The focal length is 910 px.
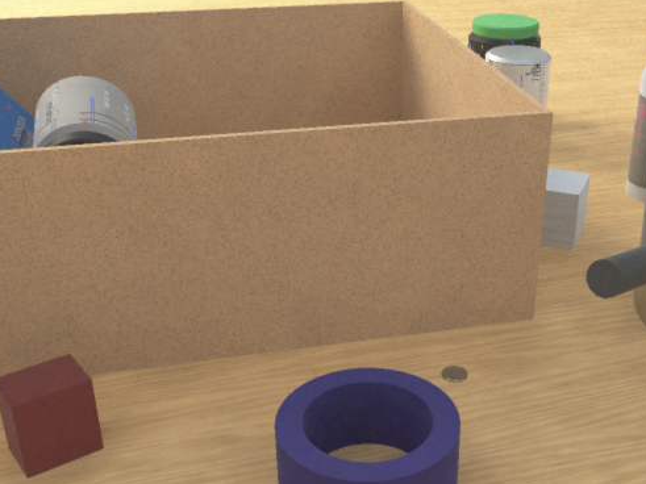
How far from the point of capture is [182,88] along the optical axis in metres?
0.984

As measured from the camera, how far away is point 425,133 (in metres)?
0.625

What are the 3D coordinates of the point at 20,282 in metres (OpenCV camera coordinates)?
(-0.200, 0.027, 0.619)

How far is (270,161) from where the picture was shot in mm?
614

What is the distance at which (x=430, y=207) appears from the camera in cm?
65.0

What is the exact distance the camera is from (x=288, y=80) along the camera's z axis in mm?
1000

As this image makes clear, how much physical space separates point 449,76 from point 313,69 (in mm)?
201

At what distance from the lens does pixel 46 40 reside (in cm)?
93.9

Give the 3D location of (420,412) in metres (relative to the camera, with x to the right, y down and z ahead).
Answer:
(0.059, 0.103, 0.544)

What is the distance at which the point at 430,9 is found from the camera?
175.2 centimetres

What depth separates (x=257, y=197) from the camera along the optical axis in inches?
24.55

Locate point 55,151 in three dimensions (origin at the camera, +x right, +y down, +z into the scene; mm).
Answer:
(-167, -56, 586)

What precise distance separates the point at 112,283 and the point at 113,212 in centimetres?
5.3

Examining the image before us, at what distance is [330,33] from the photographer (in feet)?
3.236
